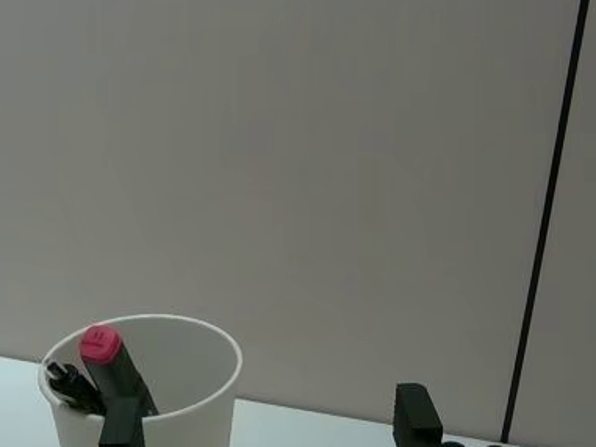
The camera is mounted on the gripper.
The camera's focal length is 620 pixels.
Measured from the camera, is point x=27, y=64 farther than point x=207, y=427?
yes

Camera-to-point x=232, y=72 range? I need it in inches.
14.0 inches

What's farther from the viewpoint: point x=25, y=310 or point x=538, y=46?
point x=25, y=310

